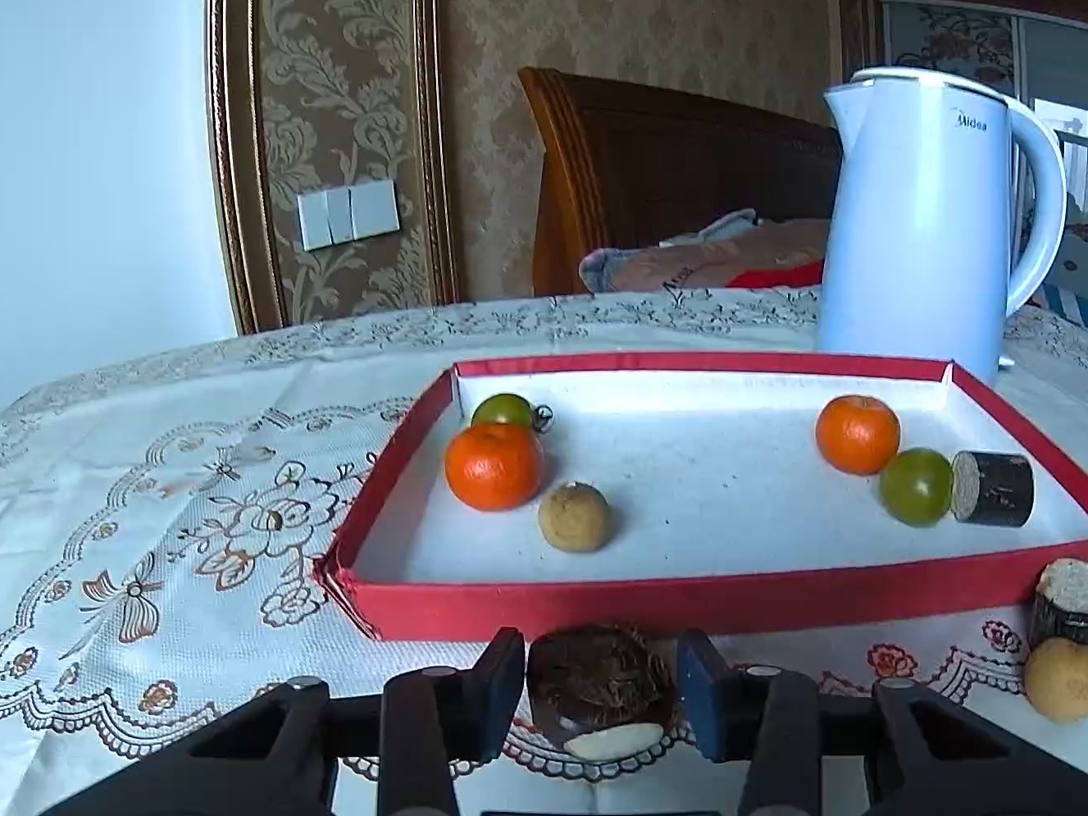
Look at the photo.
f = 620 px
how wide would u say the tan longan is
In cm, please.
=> 2.9cm.
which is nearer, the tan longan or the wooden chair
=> The tan longan.
